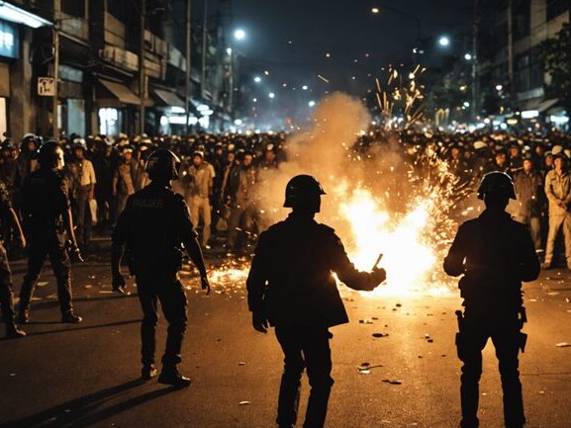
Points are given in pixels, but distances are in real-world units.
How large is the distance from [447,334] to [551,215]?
18.2 ft

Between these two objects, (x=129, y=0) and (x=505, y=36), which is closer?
(x=129, y=0)

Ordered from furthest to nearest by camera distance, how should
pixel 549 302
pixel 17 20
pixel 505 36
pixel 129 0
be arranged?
pixel 505 36 > pixel 129 0 > pixel 17 20 > pixel 549 302

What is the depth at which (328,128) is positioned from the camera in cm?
2098

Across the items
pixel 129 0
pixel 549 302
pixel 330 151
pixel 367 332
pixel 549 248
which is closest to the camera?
pixel 367 332

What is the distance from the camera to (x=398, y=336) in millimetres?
8540

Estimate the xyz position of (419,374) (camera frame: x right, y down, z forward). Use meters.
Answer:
(1.13, 1.36, 7.14)

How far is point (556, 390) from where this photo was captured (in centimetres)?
663

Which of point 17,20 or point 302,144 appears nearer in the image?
point 302,144

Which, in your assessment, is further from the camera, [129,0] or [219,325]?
[129,0]

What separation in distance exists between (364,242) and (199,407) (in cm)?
856

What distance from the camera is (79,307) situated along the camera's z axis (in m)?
10.3

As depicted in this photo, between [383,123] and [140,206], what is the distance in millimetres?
31340

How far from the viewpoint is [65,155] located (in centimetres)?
1887

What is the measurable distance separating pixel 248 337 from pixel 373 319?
1.57m

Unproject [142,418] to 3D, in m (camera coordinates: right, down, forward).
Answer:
(-1.02, 1.47, 6.17)

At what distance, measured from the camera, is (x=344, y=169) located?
18.6m

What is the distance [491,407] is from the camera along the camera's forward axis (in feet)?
20.5

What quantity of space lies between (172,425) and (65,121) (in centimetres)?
3319

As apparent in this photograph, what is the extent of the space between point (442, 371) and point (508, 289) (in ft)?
6.24

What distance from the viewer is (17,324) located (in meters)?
9.37

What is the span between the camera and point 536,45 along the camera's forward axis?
205 ft

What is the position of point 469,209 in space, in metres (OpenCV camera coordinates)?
(4.49, -0.12, 20.36)
